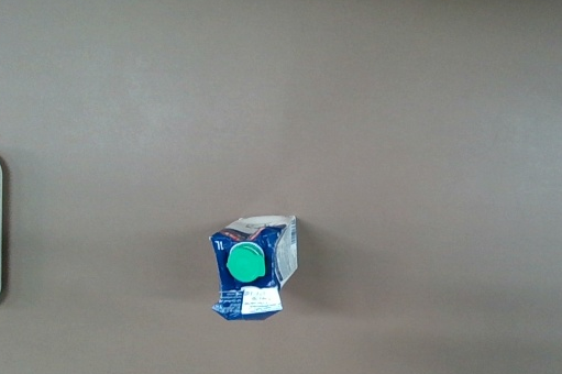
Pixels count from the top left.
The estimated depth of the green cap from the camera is 36 centimetres.
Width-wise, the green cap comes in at 3 centimetres.
